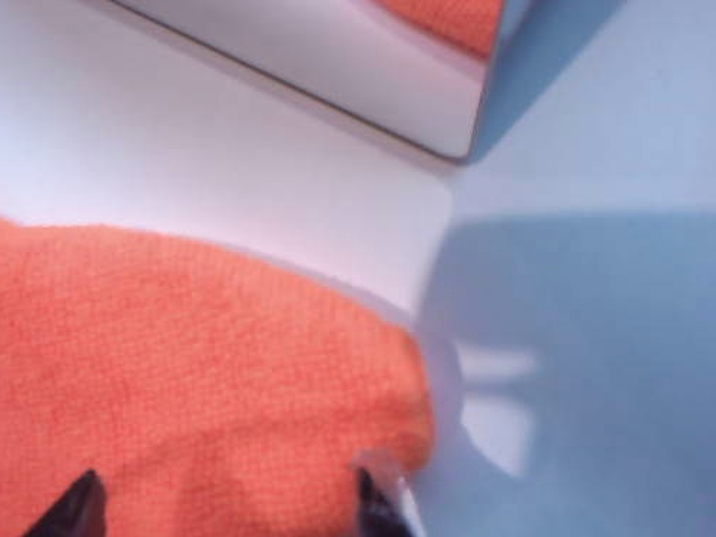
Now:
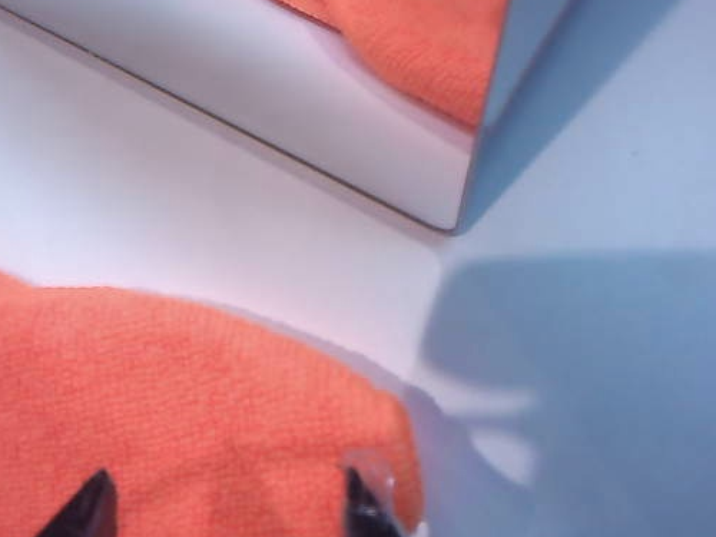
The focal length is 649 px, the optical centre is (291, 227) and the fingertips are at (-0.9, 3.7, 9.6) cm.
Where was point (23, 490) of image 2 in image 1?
[20, 433]
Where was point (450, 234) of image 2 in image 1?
[461, 163]
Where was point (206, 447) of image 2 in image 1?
[208, 385]
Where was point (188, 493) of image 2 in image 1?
[190, 431]
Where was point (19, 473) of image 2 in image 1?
[15, 416]
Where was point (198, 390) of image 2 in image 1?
[197, 327]
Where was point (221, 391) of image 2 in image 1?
[221, 328]
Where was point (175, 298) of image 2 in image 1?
[172, 234]
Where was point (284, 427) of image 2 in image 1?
[287, 361]
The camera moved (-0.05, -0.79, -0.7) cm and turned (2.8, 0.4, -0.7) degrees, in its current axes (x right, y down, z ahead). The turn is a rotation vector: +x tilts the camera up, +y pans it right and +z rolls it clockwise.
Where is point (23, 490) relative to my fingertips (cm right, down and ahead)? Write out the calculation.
In image 1: (20, 433)
Lens distortion: small
Corrected for the turn = (20, 433) rotated by (-2.8, -0.4, 0.7) degrees = (7, 466)
Shift in y = 466 - 490 = -24 px
Pixels from centre = 466 - 227 = 239 px
Depth = (focal length × move down - pixels from centre × move ahead) / shift = (649 × (-0.79) - 239 × (-0.7)) / (-24) = (-512.71 - (-167.3)) / (-24) = -345.41 / (-24) = 14.4 cm
Right of the camera = (x - centre x) × depth / focal length = (23 - 291) × 14.4 / 649 = -5.9 cm
Down from the camera = (y - centre y) × depth / focal length = (490 - 227) × 14.4 / 649 = 5.8 cm
Offset = (right, down, depth) - fingertips = (-5.9, 5.8, 14.4) - (-0.9, 3.7, 9.6) = (-5.0, 2.1, 4.8) cm
Would closing now pinch that exact spot? no
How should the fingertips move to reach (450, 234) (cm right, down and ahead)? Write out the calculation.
In image 1: (461, 163)
Lens distortion: small
Corrected for the turn = (461, 163) rotated by (-2.8, -0.4, 0.7) degrees = (456, 197)
Shift in y = 197 - 234 = -37 px
Pixels from centre = 197 - 227 = -30 px
Depth = (focal length × move down - pixels from centre × move ahead) / shift = (649 × (-0.79) - (-30) × (-0.7)) / (-37) = (-512.71 - 21) / (-37) = -533.71 / (-37) = 14.4 cm
Right of the camera = (x - centre x) × depth / focal length = (450 - 291) × 14.4 / 649 = 3.5 cm
Down from the camera = (y - centre y) × depth / focal length = (234 - 227) × 14.4 / 649 = 0.2 cm
Offset = (right, down, depth) - fingertips = (3.5, 0.2, 14.4) - (-0.9, 3.7, 9.6) = (4.4, -3.5, 4.8) cm
Would closing now pinch that exact spot? no
